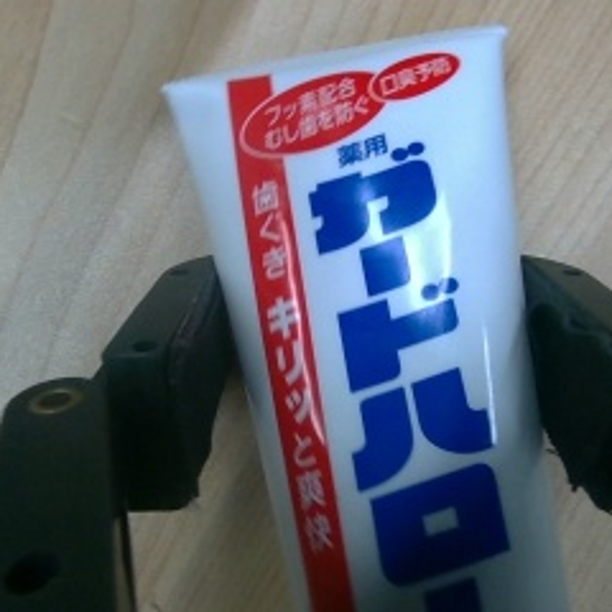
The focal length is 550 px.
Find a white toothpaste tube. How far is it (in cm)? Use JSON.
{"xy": [368, 317], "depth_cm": 7.8}
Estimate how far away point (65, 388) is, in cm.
7.0
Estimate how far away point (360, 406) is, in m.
0.077
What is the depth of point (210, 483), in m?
0.105
